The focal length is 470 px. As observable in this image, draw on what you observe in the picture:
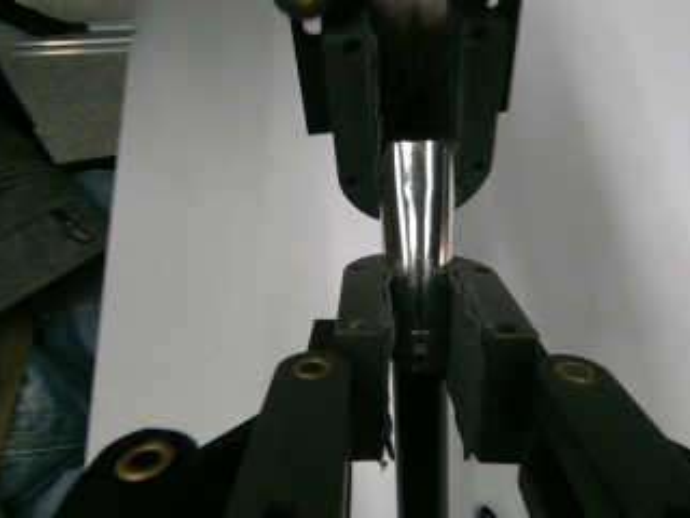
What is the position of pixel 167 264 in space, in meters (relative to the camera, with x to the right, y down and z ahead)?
(-0.074, 0.002, 0.199)

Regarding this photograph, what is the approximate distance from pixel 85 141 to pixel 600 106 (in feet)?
3.341

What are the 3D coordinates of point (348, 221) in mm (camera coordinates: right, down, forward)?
(2, -16, 201)

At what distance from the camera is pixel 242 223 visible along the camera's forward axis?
0.204 m

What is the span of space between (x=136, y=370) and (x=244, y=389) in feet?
0.140

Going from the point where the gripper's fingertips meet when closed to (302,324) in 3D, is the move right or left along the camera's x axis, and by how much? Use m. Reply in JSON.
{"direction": "left", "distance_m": 0.031}

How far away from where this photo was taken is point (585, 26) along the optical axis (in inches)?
9.35

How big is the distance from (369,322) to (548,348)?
0.402 ft

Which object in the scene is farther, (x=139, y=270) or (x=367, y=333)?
(x=139, y=270)

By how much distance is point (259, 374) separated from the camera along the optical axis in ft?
0.584

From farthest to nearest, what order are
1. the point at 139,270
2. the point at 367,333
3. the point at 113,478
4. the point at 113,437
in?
1. the point at 139,270
2. the point at 113,437
3. the point at 367,333
4. the point at 113,478

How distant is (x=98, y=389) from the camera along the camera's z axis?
17.9 centimetres

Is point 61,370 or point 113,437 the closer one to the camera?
point 113,437

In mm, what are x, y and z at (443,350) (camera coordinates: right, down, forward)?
(19, 18, 91)

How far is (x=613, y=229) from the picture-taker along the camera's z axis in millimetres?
191

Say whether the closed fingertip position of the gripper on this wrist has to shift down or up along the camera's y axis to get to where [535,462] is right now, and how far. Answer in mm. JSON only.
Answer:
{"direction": "down", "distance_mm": 24}

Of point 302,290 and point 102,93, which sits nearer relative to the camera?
point 302,290

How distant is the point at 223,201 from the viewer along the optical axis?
8.22 inches

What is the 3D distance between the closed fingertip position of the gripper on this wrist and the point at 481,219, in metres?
0.100

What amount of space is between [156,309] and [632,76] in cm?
24.6

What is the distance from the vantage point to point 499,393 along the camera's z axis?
73 mm

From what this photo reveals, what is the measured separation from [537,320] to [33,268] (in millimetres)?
256

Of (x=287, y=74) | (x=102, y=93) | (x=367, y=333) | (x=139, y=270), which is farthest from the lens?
(x=102, y=93)

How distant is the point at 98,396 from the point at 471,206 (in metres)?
0.166

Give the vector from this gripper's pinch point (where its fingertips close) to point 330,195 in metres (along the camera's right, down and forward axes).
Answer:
(-0.020, -0.034, 0.095)

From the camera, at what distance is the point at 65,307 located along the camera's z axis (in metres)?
0.274

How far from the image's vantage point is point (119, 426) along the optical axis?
0.174 m
